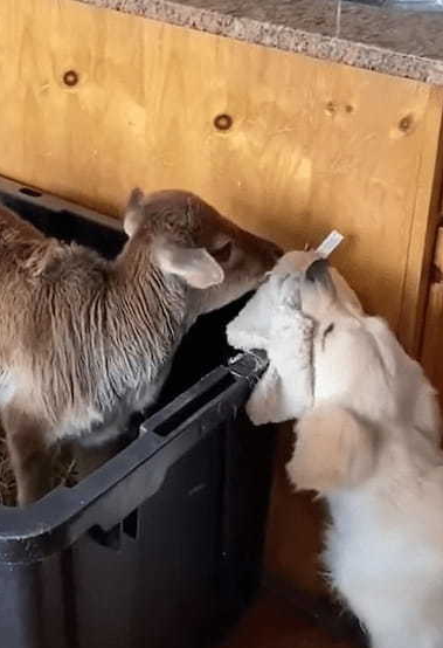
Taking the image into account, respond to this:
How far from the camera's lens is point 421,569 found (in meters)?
0.97

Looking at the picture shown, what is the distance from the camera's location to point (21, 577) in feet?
3.29

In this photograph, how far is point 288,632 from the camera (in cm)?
148

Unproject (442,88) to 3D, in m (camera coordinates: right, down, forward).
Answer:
(0.23, -0.25, 1.09)

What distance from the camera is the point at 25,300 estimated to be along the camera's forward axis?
1186 mm

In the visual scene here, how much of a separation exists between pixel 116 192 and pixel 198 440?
0.48 metres

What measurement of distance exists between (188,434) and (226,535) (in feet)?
0.97

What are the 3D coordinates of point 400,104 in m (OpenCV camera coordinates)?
(0.19, -0.24, 1.13)

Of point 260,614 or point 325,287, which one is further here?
point 260,614

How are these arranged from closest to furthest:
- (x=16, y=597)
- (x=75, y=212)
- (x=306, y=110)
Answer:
(x=16, y=597) → (x=306, y=110) → (x=75, y=212)

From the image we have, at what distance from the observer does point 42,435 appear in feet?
3.98

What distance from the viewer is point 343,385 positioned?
1.03 m

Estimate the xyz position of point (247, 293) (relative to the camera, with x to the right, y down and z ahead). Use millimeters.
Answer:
(30, -36, 1222)

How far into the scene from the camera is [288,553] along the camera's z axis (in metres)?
1.50

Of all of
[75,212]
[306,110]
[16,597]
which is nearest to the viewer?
[16,597]

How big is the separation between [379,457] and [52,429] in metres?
0.39

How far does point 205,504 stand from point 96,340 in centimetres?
24

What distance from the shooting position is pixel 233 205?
1.35 meters

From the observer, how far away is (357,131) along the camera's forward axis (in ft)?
3.89

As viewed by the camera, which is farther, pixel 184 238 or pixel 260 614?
pixel 260 614

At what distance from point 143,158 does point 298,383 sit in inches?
18.5

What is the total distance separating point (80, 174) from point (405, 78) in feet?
1.80

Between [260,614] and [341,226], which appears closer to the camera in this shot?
[341,226]
